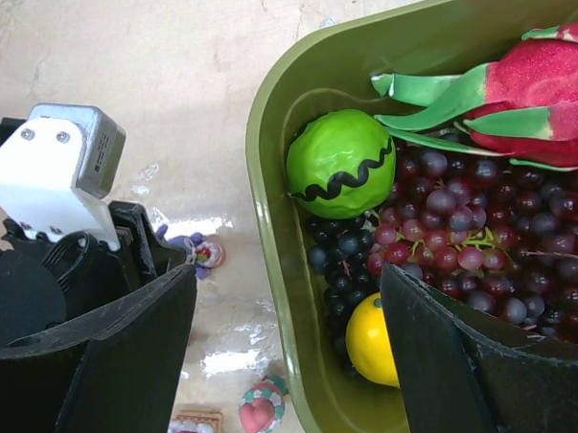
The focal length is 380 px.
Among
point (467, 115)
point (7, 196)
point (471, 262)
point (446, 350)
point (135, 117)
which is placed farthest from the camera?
point (135, 117)

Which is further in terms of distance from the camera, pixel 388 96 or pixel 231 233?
pixel 231 233

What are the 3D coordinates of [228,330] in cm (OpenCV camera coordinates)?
(-6.2, 11.8, 38.7)

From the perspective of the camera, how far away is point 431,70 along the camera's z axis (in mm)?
291

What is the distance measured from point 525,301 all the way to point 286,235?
0.621 ft

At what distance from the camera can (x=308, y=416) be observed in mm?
204

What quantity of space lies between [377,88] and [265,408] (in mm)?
277

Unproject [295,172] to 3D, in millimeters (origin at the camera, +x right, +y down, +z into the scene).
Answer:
(5, -31, 270)

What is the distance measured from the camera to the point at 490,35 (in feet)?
0.843

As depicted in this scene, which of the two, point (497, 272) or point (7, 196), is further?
point (497, 272)

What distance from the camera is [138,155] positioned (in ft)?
1.376

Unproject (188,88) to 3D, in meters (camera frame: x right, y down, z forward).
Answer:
(-0.111, -0.141, 0.418)

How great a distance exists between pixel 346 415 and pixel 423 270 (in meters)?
0.133

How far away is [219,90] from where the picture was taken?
1.353 ft

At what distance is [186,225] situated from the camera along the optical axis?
1.324ft

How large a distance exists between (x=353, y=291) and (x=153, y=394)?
21.6cm

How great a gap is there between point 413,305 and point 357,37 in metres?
0.185

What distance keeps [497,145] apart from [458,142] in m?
0.038

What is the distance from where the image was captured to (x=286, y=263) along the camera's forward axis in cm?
23.5

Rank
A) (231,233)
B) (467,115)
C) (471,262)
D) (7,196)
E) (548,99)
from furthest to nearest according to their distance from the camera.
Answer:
(231,233)
(471,262)
(467,115)
(548,99)
(7,196)

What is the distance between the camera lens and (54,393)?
0.196 ft

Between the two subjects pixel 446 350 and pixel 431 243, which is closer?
pixel 446 350

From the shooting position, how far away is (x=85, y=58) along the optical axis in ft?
1.446
